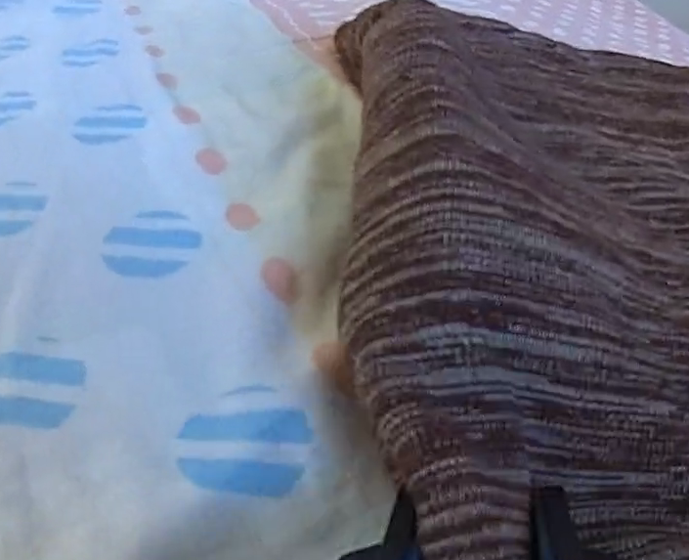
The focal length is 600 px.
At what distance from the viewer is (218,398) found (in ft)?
0.455

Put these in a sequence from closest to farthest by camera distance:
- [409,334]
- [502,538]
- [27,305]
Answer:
[502,538], [409,334], [27,305]

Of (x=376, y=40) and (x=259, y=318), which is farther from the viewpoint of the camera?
(x=376, y=40)

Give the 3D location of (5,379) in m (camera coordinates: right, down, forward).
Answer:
(-0.088, 0.022, 0.134)

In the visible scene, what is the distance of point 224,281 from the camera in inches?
6.47

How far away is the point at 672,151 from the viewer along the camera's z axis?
0.622 feet

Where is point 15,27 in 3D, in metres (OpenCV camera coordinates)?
(-0.188, -0.140, 0.273)

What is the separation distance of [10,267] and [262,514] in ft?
0.351

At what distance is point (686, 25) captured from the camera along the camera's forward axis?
1.672 m

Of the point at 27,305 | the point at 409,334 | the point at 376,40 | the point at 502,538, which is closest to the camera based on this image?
the point at 502,538

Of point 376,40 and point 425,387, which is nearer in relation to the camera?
point 425,387

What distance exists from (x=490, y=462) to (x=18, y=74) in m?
0.260

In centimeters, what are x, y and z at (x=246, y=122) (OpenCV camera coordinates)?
(-3.9, -6.0, 22.2)

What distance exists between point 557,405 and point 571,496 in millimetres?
20

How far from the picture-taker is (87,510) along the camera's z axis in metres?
0.115

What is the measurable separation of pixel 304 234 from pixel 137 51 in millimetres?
151

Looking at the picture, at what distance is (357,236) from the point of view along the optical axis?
14.2 cm

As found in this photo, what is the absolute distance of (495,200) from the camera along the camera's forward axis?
13.5 cm

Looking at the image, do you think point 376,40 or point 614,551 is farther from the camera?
point 376,40

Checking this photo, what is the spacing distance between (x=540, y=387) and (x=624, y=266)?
0.046 metres

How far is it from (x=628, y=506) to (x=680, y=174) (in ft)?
0.409

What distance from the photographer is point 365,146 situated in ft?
0.537

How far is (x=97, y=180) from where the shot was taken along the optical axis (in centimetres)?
19.0
